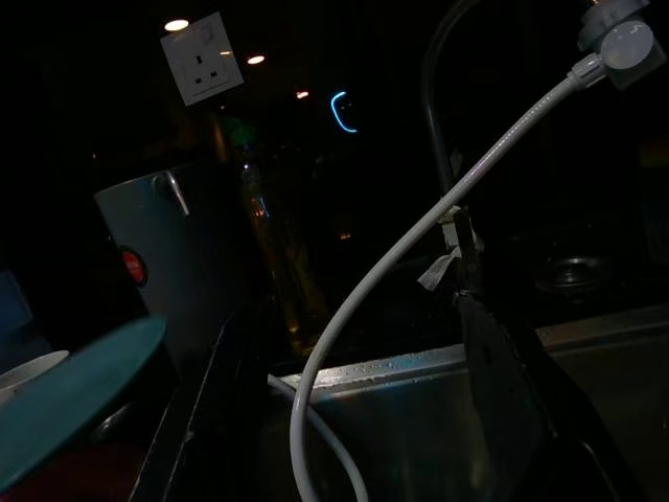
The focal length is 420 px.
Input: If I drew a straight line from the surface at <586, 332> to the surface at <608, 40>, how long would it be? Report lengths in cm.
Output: about 25.3 cm
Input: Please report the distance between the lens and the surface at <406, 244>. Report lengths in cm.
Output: about 34.7 cm
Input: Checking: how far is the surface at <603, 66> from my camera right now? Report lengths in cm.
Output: about 28.9 cm
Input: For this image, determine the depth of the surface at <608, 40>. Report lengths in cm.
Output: about 28.2 cm
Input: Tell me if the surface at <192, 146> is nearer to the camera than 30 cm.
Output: no
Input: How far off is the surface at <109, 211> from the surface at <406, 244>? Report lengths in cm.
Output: about 30.8 cm
